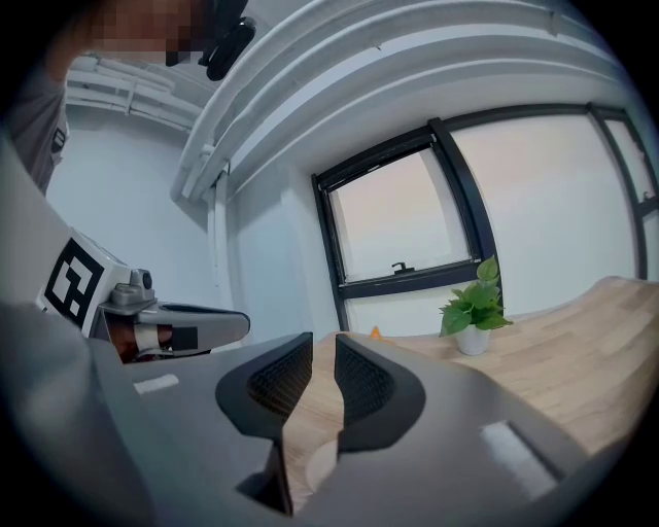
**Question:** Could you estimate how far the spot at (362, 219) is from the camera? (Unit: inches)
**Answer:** 38.2

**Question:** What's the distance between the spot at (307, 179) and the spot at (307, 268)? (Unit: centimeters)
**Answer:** 65.8

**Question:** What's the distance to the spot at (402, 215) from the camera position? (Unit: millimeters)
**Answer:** 844

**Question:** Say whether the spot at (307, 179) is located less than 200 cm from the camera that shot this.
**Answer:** yes

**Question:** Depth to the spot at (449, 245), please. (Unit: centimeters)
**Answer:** 71.7

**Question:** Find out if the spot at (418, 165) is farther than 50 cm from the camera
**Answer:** yes

